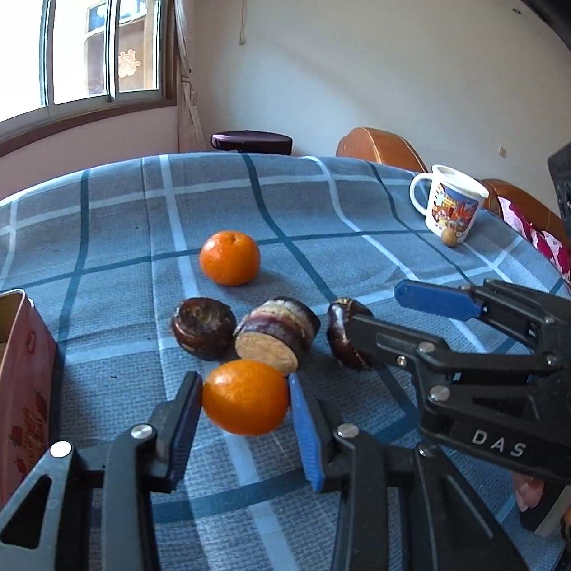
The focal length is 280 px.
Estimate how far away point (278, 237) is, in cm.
28.1
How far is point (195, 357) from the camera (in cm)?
16.8
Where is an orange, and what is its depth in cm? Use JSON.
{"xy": [244, 392], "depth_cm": 11.0}
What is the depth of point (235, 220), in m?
0.300
